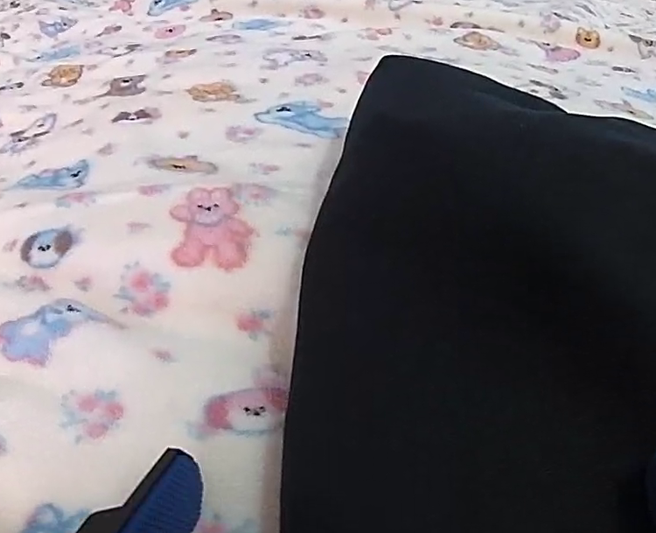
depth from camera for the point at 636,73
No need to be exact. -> approximately 0.36 meters
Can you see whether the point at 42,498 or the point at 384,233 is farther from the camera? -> the point at 384,233
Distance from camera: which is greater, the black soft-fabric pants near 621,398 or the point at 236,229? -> the point at 236,229
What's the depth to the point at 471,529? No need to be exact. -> approximately 0.09 meters
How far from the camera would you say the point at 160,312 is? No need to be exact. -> approximately 0.16 meters
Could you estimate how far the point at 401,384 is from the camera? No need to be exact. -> approximately 0.12 meters
